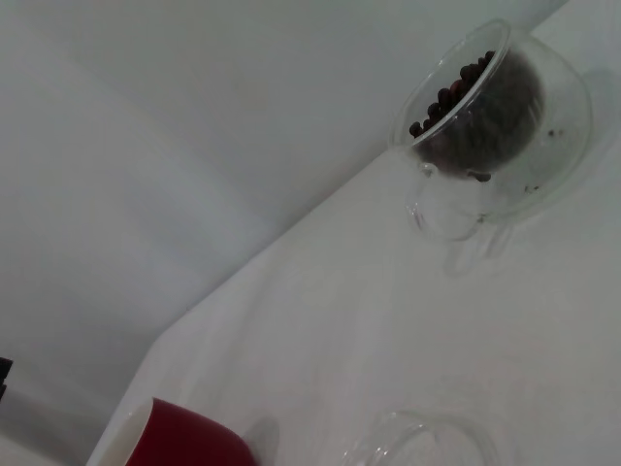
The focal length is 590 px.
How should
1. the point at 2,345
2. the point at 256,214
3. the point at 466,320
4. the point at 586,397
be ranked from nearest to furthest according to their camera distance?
1. the point at 586,397
2. the point at 466,320
3. the point at 256,214
4. the point at 2,345

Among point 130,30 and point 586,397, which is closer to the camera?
point 586,397

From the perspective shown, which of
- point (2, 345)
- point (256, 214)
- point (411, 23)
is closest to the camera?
point (411, 23)

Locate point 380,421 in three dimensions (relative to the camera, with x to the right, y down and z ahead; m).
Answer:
(0.034, 0.100, 0.316)

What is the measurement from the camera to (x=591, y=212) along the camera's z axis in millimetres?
279

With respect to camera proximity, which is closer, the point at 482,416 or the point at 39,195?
the point at 482,416

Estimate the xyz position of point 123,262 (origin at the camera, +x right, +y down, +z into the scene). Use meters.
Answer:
(-0.288, 0.042, 0.880)

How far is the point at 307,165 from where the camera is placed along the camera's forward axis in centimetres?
65.7

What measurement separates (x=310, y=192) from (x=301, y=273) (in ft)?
0.450

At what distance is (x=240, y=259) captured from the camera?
0.804 m

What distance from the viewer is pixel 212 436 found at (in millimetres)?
390

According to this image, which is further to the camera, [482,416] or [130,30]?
[130,30]

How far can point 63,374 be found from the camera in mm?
1200

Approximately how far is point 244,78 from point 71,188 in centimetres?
33.3

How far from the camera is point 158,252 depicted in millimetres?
842

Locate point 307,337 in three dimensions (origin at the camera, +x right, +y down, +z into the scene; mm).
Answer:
(-8, 82, 467)

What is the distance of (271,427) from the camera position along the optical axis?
0.424 meters

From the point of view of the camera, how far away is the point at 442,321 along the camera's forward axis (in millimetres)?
323

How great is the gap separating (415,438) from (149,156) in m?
0.532

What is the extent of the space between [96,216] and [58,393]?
2.102 ft

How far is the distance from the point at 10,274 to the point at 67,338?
0.172 metres

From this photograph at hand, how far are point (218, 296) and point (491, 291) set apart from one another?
55.5 centimetres

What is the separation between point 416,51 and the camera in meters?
0.531
